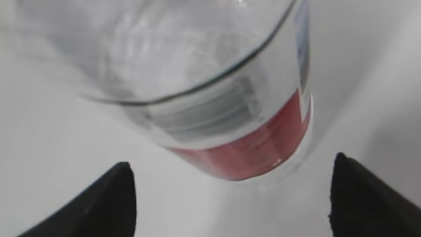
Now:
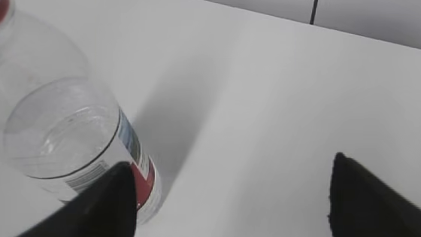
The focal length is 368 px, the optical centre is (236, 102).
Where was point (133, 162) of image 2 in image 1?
[296, 91]
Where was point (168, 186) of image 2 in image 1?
[320, 129]
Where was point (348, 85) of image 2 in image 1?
out of view
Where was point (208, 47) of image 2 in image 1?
out of view
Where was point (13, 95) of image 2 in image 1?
out of view
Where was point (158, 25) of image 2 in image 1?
out of view
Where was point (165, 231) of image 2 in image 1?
[307, 202]
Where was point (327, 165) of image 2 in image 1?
out of view
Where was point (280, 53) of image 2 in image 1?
out of view
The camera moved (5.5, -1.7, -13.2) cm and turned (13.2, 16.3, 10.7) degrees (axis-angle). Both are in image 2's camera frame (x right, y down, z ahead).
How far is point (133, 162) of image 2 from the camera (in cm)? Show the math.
Match in image 1: (296, 91)
Lens distortion: small
Corrected for the turn = (296, 91) rotated by (-13.2, -16.3, -10.7) degrees = (196, 175)
Disparity in x = 196 - 133 = 63 px
Pixels from centre = 196 - 236 = -40 px
Depth = (focal length × move right - pixels from centre × move ahead) / disparity = (368 × 5.5 - (-40) × (-13.2)) / 63 = (2024 - 528) / 63 = 1496 / 63 = 23.7 cm
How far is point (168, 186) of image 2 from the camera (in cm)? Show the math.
Match in image 1: (320, 129)
Lens distortion: small
Corrected for the turn = (320, 129) rotated by (-13.2, -16.3, -10.7) degrees = (227, 209)
Disparity in x = 227 - 168 = 59 px
Pixels from centre = 227 - 236 = -9 px
Depth = (focal length × move right - pixels from centre × move ahead) / disparity = (368 × 5.5 - (-9) × (-13.2)) / 59 = (2024 - 118.8) / 59 = 1905.2 / 59 = 32.3 cm
